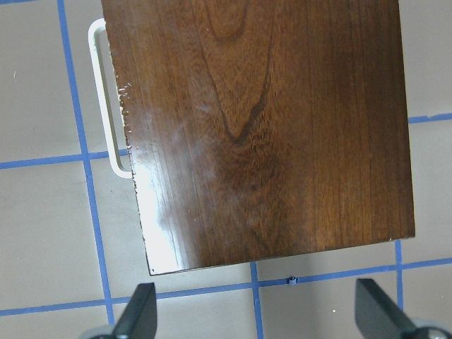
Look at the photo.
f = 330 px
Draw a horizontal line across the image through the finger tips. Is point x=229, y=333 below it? Yes.
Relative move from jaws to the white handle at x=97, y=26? 14.7 cm to the left, 18.4 cm up and 19.4 cm forward from the fingertips.
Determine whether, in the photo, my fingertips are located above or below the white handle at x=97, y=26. The fingertips appear below the white handle at x=97, y=26 in the photo.
